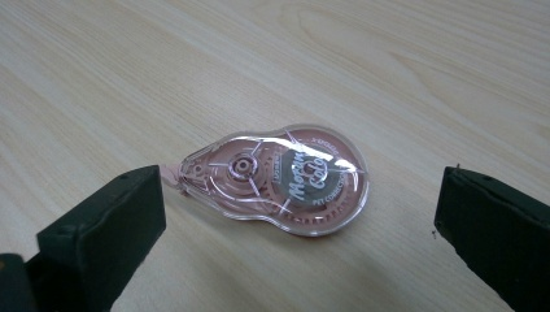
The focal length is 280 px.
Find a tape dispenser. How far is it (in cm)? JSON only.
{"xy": [286, 177], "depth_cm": 12.2}
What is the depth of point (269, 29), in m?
0.187
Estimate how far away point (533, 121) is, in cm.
15.2
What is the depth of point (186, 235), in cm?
12.1
